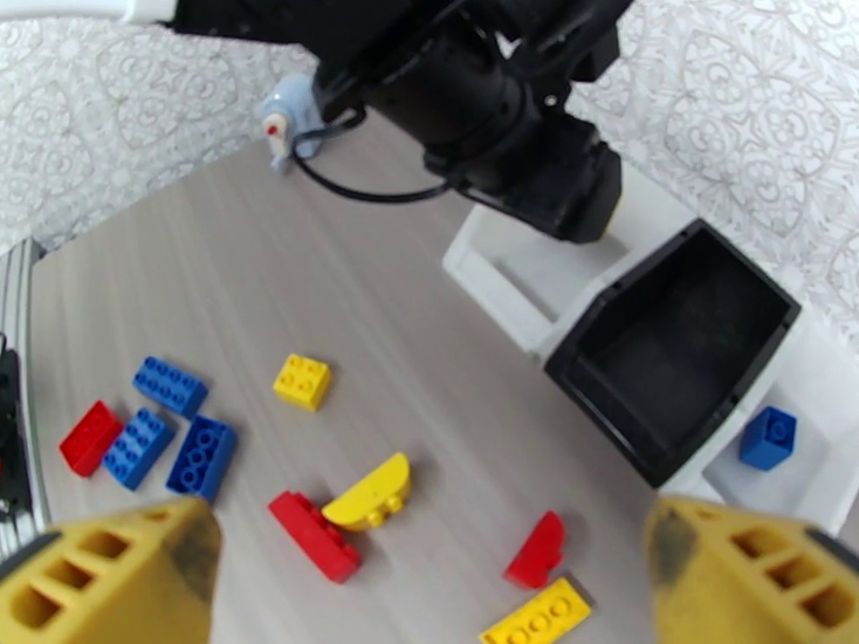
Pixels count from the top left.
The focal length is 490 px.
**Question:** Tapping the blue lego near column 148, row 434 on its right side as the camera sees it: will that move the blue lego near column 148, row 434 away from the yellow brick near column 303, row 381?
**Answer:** yes

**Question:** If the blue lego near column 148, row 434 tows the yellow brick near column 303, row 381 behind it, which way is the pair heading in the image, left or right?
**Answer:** left

